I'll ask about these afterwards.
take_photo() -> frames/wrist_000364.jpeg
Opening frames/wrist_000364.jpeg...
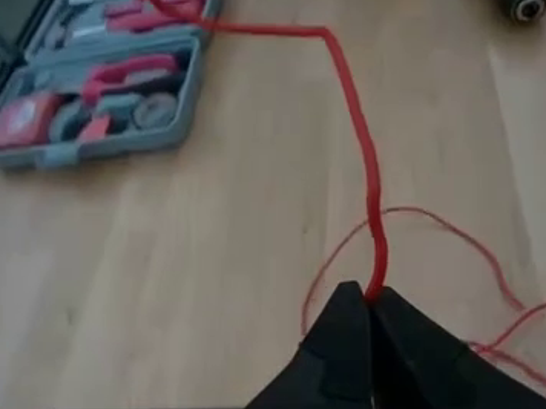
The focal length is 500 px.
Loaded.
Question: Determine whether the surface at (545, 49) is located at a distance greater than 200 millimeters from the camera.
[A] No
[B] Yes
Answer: B

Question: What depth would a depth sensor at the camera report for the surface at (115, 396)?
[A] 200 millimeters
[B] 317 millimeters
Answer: B

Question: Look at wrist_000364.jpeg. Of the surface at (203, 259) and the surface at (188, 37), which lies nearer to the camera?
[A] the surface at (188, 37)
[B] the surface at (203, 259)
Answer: B

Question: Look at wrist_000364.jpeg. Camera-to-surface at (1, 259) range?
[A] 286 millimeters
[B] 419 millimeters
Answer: B

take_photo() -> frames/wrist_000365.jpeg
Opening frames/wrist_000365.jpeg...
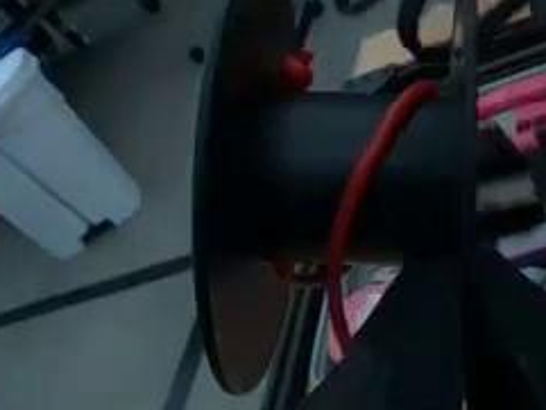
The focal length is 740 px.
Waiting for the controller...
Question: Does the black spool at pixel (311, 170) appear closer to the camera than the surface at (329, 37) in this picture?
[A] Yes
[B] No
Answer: A

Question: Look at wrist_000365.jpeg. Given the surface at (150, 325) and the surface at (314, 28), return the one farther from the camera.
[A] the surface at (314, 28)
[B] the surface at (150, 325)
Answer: A

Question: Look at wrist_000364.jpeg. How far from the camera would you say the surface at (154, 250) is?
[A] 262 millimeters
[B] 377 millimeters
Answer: B

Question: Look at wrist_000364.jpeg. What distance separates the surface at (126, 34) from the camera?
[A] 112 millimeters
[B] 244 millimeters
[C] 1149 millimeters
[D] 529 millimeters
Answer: D

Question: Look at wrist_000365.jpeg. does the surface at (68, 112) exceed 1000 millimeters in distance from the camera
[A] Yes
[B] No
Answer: A

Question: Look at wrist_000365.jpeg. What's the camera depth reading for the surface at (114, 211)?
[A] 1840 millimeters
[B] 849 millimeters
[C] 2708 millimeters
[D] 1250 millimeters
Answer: C

